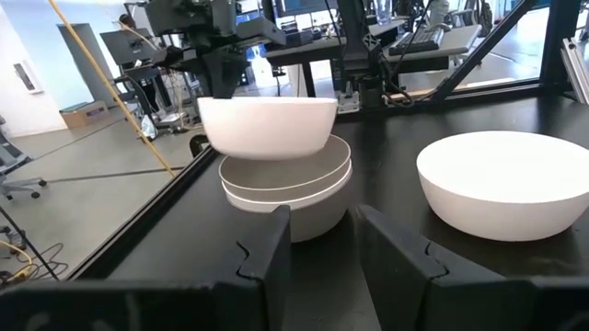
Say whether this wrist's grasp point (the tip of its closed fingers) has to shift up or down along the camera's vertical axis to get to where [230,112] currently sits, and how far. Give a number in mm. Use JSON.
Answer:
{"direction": "up", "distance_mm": 72}

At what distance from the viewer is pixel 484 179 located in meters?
0.36

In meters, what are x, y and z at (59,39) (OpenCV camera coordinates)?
(-4.240, -2.309, 5.259)

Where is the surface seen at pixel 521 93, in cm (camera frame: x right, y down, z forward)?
(47.3, -15.8, 62.1)

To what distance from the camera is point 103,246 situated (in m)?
0.39

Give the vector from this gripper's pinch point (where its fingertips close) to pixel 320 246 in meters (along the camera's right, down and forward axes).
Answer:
(0.017, 0.070, 0.229)

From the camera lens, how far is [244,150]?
294mm

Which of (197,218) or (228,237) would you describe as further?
(197,218)

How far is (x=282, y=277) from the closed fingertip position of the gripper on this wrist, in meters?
0.03

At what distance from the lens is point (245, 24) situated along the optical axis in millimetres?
324

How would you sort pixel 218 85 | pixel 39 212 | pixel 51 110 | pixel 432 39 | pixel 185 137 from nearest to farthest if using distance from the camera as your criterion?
1. pixel 218 85
2. pixel 432 39
3. pixel 39 212
4. pixel 185 137
5. pixel 51 110

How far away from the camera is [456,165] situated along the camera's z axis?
367 millimetres

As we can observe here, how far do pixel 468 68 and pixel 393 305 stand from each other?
70.2cm

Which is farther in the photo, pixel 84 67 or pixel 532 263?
pixel 84 67

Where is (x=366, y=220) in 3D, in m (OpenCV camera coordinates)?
(0.021, 0.016, 0.092)

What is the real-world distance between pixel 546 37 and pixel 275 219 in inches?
30.04

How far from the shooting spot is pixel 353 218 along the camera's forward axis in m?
0.37

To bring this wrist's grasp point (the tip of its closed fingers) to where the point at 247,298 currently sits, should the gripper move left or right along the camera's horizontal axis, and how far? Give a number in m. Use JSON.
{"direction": "left", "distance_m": 0.018}

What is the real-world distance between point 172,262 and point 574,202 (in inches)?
16.18

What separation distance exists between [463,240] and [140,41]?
4776 mm

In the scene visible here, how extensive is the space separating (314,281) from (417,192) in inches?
7.50

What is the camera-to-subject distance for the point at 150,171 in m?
3.15

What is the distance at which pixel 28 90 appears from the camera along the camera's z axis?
5.15 m

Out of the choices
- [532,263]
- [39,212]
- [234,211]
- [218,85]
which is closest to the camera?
[532,263]

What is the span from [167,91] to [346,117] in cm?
471.9

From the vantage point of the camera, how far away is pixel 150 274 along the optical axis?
35.4 cm

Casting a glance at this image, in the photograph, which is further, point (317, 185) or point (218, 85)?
point (218, 85)
